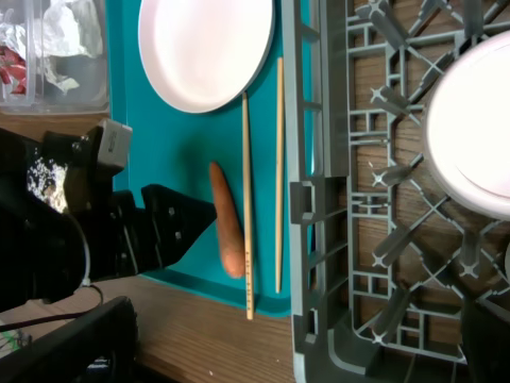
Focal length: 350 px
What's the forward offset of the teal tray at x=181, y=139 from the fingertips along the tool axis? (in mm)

330 millimetres

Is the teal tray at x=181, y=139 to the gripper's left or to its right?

left

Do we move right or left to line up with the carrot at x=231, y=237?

left

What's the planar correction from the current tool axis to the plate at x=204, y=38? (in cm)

left 10.8 centimetres, up 6.6 centimetres

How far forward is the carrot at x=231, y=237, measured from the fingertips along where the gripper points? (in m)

0.240 metres

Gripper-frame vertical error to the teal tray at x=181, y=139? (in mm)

down 46 millimetres

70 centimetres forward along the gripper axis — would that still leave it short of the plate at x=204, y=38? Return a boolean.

false

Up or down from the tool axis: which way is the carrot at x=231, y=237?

down

